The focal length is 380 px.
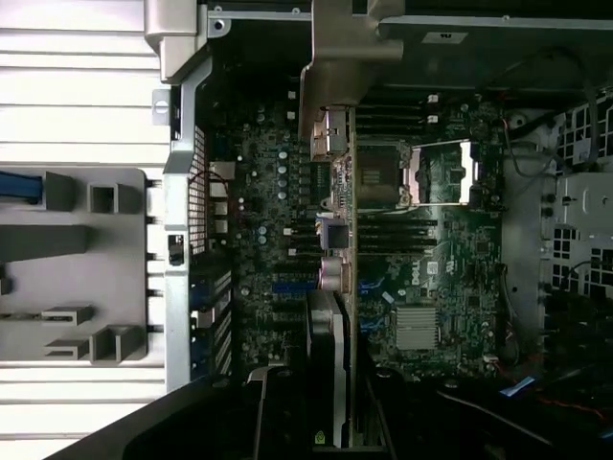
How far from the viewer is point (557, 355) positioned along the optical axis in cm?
34.5

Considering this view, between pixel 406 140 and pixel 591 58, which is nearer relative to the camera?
pixel 591 58

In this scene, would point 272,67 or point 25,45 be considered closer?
point 272,67

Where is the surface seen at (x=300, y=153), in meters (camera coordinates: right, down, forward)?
(-0.005, -0.083, 0.390)

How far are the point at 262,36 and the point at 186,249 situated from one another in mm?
162

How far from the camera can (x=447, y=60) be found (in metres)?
0.32

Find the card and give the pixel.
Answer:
[338,287]

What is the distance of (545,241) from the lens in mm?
416

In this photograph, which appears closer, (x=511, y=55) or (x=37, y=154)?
(x=511, y=55)

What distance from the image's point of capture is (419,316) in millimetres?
394

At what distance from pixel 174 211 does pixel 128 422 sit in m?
0.17

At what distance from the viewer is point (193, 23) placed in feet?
0.78

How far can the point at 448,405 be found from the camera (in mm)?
97

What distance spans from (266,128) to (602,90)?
0.33 metres

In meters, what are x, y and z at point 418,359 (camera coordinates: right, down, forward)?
(0.121, 0.134, 0.403)

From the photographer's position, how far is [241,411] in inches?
3.82

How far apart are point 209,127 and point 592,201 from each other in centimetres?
34.3

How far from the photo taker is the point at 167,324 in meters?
0.24
